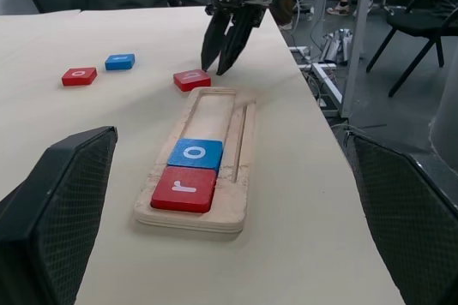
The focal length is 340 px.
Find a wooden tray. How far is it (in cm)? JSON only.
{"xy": [220, 114], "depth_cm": 27.5}
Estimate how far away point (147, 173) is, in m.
0.230
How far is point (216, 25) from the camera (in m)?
0.347
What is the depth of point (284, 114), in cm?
29.3
